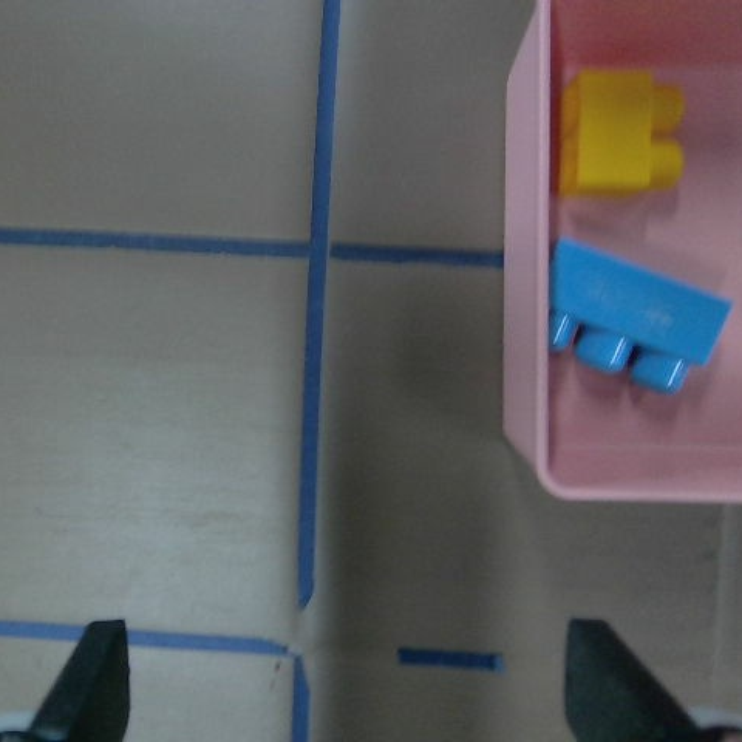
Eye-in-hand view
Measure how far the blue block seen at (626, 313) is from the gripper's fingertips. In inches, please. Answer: 12.4
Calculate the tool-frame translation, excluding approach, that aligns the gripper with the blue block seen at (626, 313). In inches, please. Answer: right by 6.9 / up by 2.6
